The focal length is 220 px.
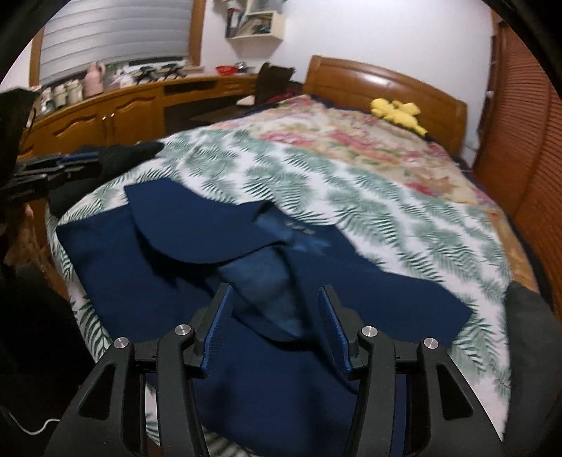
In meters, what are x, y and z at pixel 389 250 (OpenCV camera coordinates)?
(0.196, 0.030, 0.333)

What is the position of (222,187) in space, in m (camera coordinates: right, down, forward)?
(-0.110, -0.095, 0.435)

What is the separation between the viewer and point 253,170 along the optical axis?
20.40 inches

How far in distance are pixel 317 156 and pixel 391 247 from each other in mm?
402

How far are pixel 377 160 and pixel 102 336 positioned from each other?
0.904 m

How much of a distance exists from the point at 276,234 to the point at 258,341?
17.4cm

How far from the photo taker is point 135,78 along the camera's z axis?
93.5 centimetres

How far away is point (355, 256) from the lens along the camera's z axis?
29.7 centimetres

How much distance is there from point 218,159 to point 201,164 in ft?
0.175

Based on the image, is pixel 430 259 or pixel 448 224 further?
pixel 448 224

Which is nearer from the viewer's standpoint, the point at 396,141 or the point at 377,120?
the point at 396,141

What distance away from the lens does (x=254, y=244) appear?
22.1cm

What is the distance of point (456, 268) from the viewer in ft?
0.999

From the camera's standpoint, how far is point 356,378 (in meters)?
0.062

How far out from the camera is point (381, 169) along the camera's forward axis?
2.148ft

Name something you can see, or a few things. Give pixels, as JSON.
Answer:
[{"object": "wooden desk", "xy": [105, 113]}]

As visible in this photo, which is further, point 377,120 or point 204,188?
point 377,120

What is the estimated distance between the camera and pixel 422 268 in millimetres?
307
